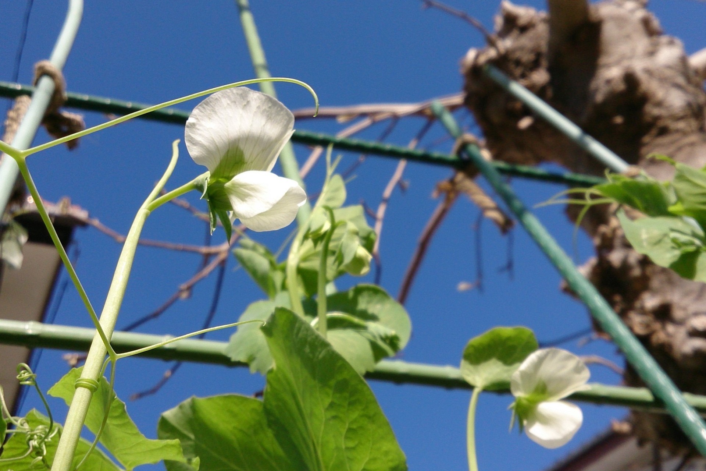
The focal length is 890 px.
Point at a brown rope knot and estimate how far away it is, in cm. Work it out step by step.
Location: (53, 112)
Endpoints: (44, 60), (72, 148)
Apparent span = sqrt((72 - 44)**2 + (148 - 60)**2) = 92 px
Real span ~ 5.6 cm
Distance from the camera = focal length * real span / apparent span = 890 * 5.6 / 92 = 54.2 cm
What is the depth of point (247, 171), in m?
0.33
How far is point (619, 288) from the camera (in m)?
0.91
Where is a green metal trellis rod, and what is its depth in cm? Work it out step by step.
Location: (557, 121)
Endpoints: (484, 67), (624, 170)
Apparent span = sqrt((624 - 484)**2 + (170 - 67)**2) = 174 px
Real span ~ 16.3 cm
Distance from the camera = focal length * real span / apparent span = 890 * 16.3 / 174 = 83.4 cm
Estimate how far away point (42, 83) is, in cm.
51.1
